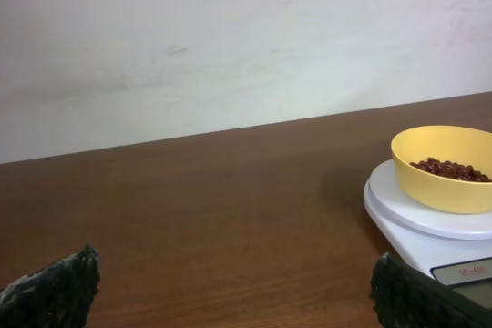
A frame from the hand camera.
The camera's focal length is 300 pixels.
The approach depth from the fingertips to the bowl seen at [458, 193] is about 15.5 cm.
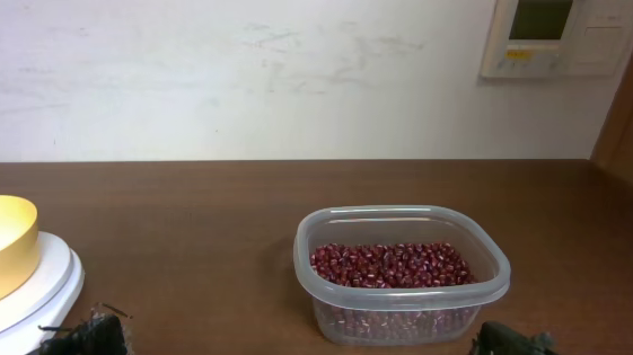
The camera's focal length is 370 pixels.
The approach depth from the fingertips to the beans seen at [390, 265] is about 19.6 cm.
